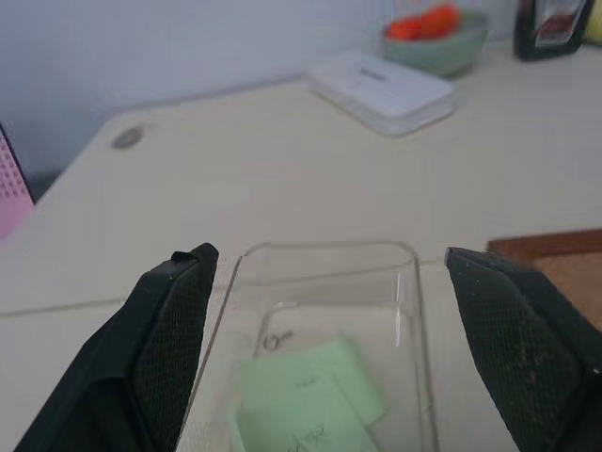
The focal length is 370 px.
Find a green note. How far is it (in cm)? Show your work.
Pixel: (270, 380)
Edges: (242, 367), (372, 383)
Span in pixels = sqrt((372 - 242)^2 + (383 - 367)^2) = 131 px
Real span ≈ 7.6 cm
Depth = focal length * real span / span in pixels = 370 * 7.6 / 131 = 21.5 cm
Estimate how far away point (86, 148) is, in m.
0.563
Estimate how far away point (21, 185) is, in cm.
59.0
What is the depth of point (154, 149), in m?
0.507
